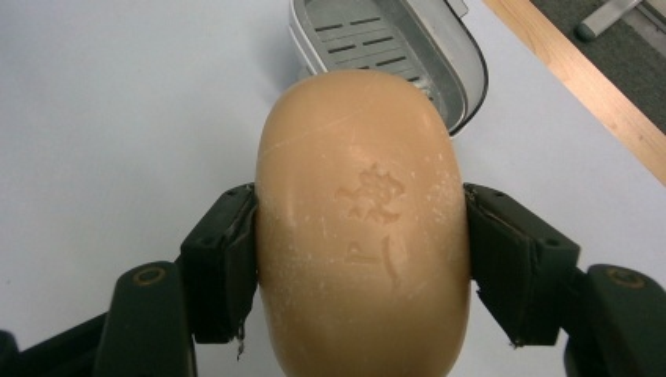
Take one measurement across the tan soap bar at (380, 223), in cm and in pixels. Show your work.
Real span ~ 5.3 cm
Edge pixels: (256, 223), (465, 223)
Span in pixels = 465 - 256 = 209 px
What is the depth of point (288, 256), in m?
0.079
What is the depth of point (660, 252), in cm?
23.7
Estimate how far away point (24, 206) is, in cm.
19.6
